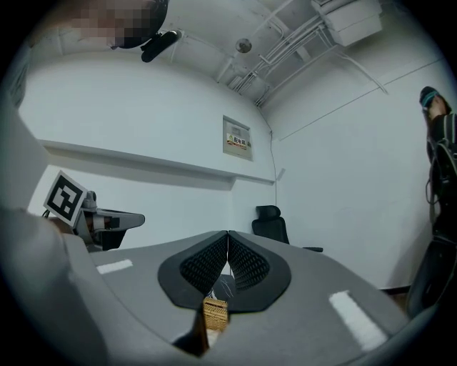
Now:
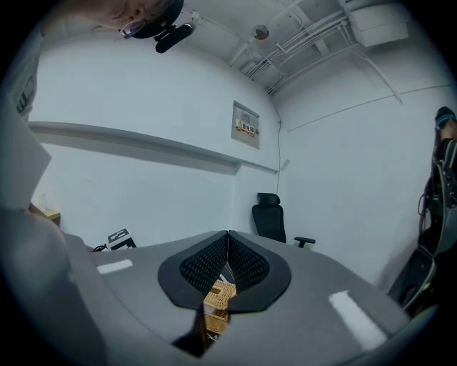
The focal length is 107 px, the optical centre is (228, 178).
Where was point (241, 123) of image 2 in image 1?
[232, 137]
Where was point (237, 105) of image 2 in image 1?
[226, 119]
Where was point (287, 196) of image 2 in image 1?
[287, 206]
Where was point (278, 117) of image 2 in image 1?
[269, 128]
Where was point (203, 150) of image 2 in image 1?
[195, 167]
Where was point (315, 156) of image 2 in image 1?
[310, 161]
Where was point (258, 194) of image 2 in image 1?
[257, 208]
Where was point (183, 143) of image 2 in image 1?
[173, 161]
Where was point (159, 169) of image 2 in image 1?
[150, 190]
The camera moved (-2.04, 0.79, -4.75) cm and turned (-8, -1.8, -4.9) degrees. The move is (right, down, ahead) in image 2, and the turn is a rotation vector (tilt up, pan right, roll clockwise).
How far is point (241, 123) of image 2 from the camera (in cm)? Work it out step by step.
Same point in image 1: (232, 137)
Lens distortion: small
Without the rotation = (232, 137) rotated by (8, 1.8, 4.9) degrees = (240, 119)
Shift in y = 119 − 123 = -4 px, too small to triangulate
Depth by eye ≈ 120.0 cm
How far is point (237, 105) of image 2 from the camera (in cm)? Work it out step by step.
Same point in image 1: (226, 119)
Lens distortion: too large to triangulate
Depth by eye ≈ 118.9 cm
